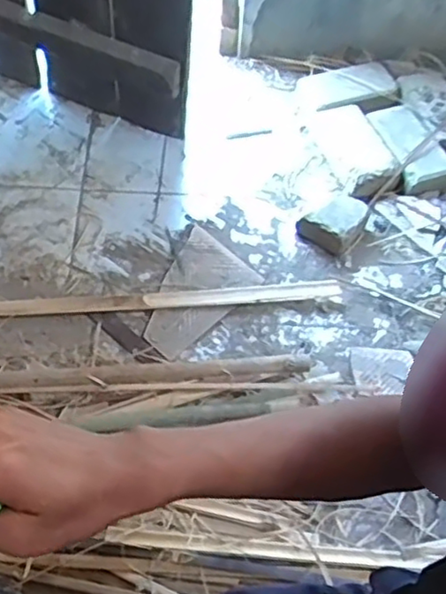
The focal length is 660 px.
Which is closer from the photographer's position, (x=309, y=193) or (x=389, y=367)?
(x=389, y=367)

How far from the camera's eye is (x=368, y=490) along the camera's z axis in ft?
1.73

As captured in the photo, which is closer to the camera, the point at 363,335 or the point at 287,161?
the point at 363,335

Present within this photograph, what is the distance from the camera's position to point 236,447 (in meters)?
0.44

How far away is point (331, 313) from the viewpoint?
1.27m

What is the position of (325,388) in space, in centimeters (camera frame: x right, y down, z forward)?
(17.4, 15.7, 113.7)

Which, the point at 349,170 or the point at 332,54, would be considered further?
the point at 332,54

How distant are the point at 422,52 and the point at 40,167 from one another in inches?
38.82

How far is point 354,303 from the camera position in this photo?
1290 mm

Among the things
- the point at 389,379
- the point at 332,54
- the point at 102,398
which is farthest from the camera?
the point at 332,54

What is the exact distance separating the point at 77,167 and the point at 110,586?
870 mm

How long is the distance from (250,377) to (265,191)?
19.43 inches

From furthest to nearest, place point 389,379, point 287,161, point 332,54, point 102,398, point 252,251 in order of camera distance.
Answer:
1. point 332,54
2. point 287,161
3. point 252,251
4. point 389,379
5. point 102,398

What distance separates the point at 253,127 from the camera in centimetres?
157.5

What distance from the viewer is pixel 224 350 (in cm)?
119.3

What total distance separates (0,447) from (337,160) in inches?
48.68

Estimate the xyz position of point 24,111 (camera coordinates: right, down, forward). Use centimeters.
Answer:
(-45.3, -42.2, 150.9)

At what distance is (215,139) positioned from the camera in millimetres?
1598

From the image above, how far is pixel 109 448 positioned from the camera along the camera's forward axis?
40.2cm

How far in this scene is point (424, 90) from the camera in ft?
5.17

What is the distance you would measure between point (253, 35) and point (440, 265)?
726 millimetres

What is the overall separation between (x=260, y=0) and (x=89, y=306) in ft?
2.79

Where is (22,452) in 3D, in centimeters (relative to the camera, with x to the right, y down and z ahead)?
(-10.9, 8.5, 35.4)
